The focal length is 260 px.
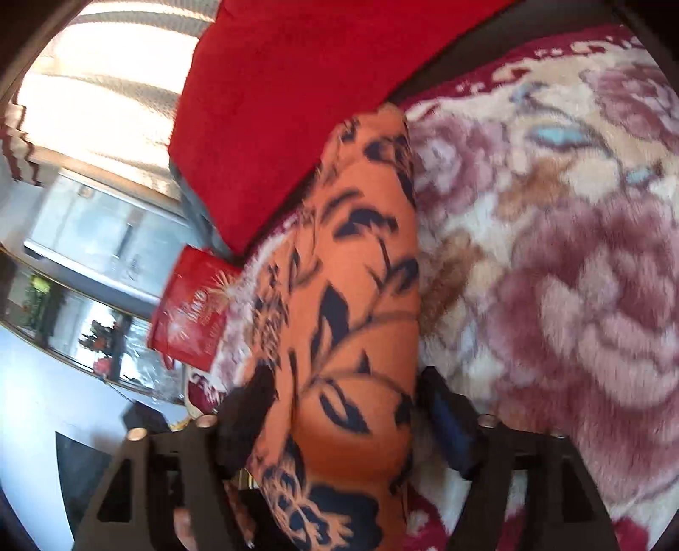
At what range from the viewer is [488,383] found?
10.7 centimetres

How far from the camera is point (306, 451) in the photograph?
83 mm

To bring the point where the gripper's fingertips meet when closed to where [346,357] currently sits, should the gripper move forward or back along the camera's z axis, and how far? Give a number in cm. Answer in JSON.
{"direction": "back", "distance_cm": 4.0}

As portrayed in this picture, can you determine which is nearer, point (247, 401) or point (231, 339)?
point (247, 401)

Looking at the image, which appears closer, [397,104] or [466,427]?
[466,427]

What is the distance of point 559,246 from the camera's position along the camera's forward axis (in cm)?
9.4

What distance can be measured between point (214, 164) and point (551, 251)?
0.71 m

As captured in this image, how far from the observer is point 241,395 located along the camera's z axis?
3.34 inches

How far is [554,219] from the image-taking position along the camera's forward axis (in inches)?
3.93

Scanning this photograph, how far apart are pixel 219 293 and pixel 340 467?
641 mm

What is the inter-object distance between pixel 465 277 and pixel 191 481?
15.4cm

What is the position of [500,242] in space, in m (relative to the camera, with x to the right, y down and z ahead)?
(0.088, -0.030, 0.125)

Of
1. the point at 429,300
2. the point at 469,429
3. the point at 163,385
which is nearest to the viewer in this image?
the point at 469,429

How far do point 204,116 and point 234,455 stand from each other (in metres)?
0.70

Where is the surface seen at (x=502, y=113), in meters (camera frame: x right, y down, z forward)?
(0.131, -0.150, 0.145)

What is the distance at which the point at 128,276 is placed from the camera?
38.77 inches

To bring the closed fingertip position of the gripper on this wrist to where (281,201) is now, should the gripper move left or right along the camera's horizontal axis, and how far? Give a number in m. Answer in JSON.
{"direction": "left", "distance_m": 0.132}

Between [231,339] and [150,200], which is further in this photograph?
[150,200]

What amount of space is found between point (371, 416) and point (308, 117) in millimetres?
438

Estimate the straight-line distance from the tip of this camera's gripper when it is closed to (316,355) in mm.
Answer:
37

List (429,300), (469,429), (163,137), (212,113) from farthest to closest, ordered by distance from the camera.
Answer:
1. (163,137)
2. (212,113)
3. (429,300)
4. (469,429)

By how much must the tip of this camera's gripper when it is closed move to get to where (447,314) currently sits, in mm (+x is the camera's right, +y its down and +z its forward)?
(58, -26, 12)

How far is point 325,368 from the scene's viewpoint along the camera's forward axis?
0.09 meters

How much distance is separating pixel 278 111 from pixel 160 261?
109.3cm

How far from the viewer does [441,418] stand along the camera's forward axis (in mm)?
82

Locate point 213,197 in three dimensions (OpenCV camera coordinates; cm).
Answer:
(-37.0, -28.0, 63.8)

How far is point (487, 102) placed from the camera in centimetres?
16.0
